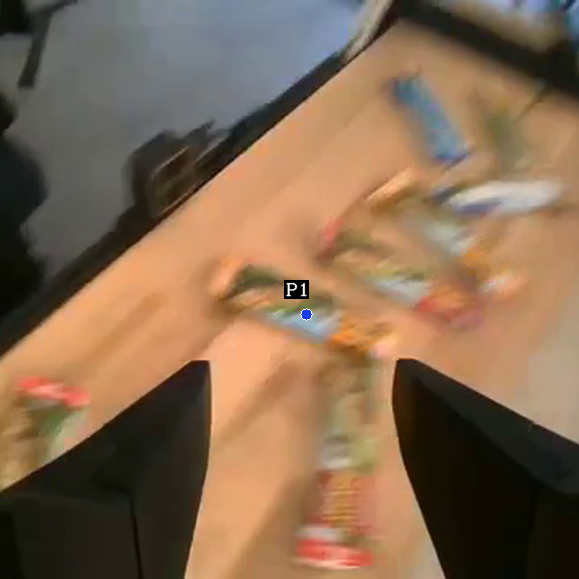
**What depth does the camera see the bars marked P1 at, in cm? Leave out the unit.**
35.4

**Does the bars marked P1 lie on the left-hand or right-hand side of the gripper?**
right

